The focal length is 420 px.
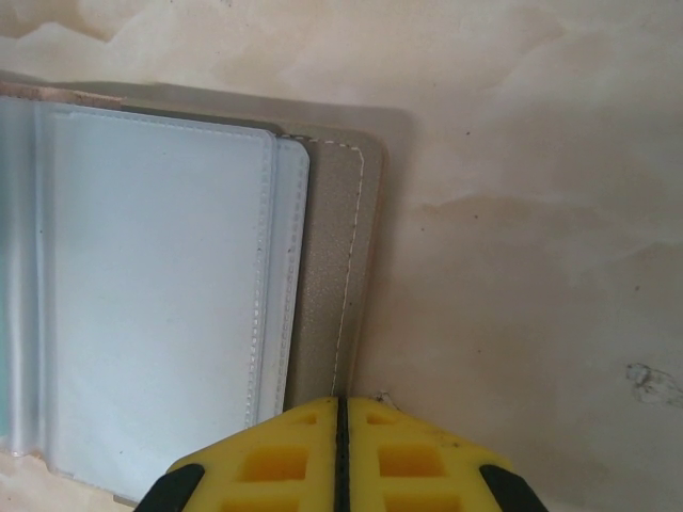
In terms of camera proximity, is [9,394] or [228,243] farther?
[9,394]

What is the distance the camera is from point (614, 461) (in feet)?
0.267

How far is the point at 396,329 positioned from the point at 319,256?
2.2 cm

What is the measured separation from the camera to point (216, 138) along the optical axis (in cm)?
8.4

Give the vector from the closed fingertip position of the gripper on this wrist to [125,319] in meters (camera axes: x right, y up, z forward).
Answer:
(-0.051, 0.022, 0.004)

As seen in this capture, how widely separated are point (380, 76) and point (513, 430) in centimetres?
7.6

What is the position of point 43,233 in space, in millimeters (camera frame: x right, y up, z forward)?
(-72, 7, 100)

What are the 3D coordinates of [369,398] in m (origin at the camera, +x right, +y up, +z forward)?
(0.006, -0.031, 0.093)

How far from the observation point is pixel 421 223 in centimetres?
8.3

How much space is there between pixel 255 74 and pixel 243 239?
3.4 centimetres

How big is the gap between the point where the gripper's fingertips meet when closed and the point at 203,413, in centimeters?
3.3

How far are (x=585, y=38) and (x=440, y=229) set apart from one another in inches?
1.59

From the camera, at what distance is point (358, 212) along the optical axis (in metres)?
0.083

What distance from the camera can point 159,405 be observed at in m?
0.099

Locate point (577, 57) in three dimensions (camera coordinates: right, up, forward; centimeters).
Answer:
(4.1, 3.5, 7.1)

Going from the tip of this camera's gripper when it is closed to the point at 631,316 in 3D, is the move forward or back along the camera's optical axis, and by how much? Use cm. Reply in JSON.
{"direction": "back", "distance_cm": 1.7}

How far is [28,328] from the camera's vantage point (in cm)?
10.5

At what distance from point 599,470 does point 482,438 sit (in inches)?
0.89

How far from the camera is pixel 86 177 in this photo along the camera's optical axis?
0.308ft

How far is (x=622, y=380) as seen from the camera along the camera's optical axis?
0.257ft

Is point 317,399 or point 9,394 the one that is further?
point 9,394

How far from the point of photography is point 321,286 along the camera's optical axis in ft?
0.283

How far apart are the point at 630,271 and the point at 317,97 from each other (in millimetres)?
67

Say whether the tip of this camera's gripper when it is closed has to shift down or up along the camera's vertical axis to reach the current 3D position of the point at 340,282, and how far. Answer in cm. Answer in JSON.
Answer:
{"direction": "up", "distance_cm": 3.1}
